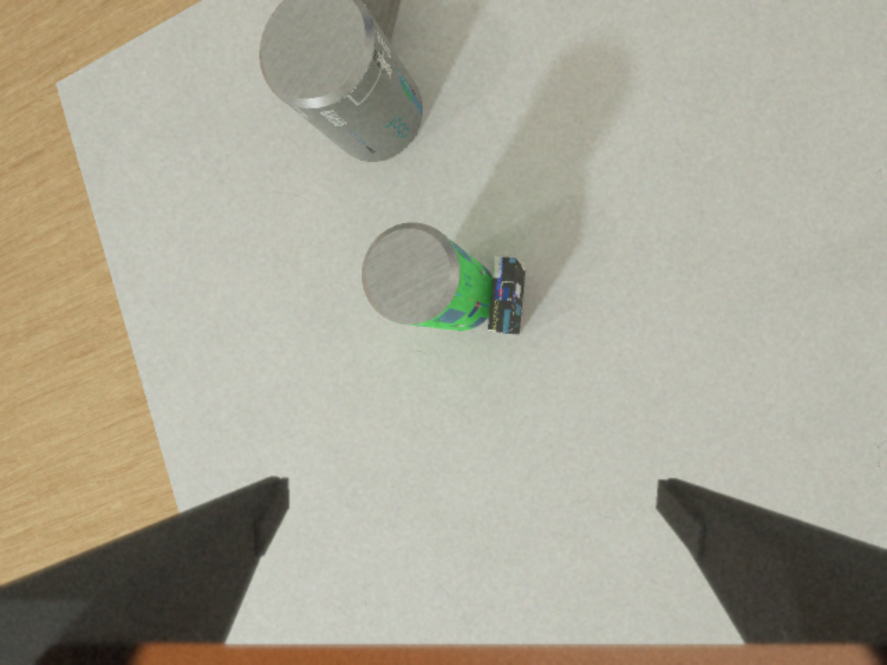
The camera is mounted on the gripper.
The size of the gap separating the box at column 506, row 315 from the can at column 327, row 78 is 12 cm.
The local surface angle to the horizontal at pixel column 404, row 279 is 0°.
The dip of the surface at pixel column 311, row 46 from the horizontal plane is 0°.
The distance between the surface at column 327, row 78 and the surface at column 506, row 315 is 17 cm.
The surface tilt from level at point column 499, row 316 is 0°.
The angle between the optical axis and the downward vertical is 14°.
